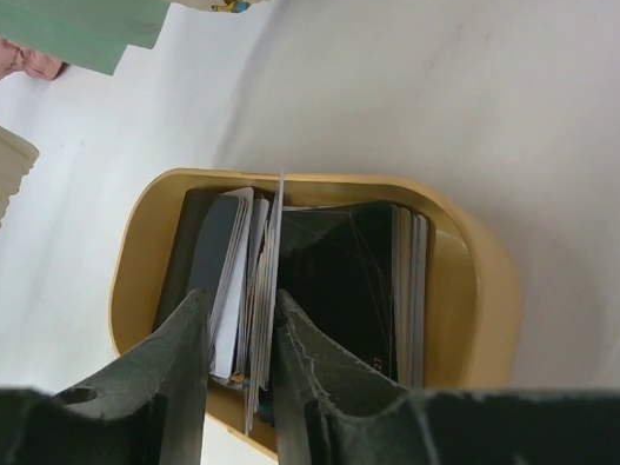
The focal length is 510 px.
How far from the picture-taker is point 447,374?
0.592 ft

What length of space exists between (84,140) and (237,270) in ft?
0.865

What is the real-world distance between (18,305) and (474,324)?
42.9 centimetres

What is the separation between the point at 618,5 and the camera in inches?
7.07

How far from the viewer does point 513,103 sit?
0.638 feet

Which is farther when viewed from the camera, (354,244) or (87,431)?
(354,244)

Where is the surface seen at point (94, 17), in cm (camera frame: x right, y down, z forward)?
(-10.3, -10.3, 23.2)

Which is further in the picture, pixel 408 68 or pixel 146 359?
pixel 408 68

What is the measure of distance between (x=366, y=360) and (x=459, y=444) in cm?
14.6

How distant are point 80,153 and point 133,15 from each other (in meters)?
0.204

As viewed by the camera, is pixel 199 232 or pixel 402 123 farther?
pixel 199 232

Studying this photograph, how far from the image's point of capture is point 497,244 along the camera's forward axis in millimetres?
175

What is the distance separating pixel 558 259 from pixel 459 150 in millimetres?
54

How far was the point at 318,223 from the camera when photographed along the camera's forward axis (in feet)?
0.640

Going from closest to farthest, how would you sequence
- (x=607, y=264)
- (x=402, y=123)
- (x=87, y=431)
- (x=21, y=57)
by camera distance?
(x=87, y=431), (x=607, y=264), (x=402, y=123), (x=21, y=57)

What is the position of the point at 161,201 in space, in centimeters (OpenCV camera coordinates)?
(-7.9, -1.6, 26.3)

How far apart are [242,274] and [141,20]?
0.138 meters

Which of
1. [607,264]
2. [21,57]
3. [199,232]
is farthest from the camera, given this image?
[21,57]

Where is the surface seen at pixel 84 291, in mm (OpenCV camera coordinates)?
(-170, 44, 363)

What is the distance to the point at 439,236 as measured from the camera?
7.46 inches

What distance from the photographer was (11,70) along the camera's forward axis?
0.461m

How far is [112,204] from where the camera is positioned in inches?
14.20

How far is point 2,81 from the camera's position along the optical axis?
58.4 centimetres
